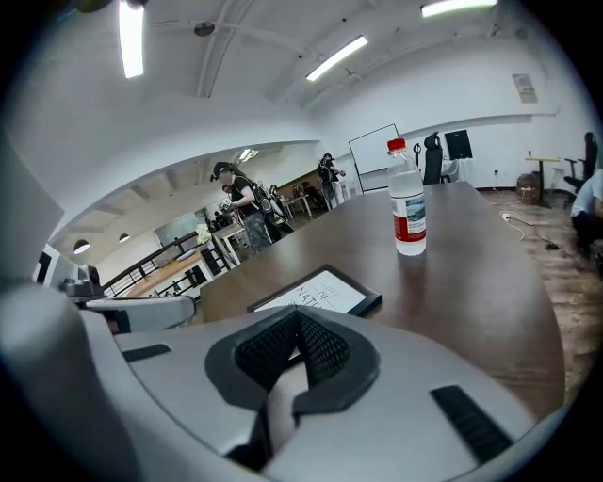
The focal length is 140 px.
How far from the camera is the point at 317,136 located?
3.564 m

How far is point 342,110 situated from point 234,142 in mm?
2816

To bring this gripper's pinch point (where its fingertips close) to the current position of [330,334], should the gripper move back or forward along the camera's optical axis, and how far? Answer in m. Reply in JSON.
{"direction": "back", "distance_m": 0.038}

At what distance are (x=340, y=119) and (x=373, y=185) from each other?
1.979 m

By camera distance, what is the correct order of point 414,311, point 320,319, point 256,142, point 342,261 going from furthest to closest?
point 256,142 → point 342,261 → point 414,311 → point 320,319

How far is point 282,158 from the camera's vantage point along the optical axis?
15.526 feet

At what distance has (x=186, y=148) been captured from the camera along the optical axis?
1.736 m

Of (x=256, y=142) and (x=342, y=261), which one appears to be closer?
(x=342, y=261)

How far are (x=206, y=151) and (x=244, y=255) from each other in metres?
2.291

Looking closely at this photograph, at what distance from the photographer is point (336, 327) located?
2.82 inches

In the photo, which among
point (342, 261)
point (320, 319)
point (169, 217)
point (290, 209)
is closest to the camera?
point (320, 319)

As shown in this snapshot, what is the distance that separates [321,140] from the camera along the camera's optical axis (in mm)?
3699

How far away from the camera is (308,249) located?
46.6 centimetres

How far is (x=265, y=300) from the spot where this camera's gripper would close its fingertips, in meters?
0.202

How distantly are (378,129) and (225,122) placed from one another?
127.84 inches

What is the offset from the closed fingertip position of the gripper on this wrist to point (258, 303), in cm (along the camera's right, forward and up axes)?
(-7.8, 16.8, -8.8)

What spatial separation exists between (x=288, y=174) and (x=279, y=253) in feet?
16.213

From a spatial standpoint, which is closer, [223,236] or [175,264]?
[175,264]

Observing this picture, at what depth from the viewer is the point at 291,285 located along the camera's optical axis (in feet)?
0.995

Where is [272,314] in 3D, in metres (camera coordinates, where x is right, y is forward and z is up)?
(-0.019, 0.094, -0.057)

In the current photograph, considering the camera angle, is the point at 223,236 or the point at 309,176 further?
the point at 309,176

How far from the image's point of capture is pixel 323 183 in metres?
3.376

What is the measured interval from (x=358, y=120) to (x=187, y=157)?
375.3 cm

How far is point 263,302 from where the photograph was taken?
0.274 m

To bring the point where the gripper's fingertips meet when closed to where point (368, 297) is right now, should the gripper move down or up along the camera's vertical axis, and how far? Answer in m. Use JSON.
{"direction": "down", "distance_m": 0.042}

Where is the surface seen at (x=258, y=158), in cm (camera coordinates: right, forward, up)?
(-154.0, 490.4, 295.0)

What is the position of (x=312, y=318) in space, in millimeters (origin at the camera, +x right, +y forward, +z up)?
(9, 86, -54)
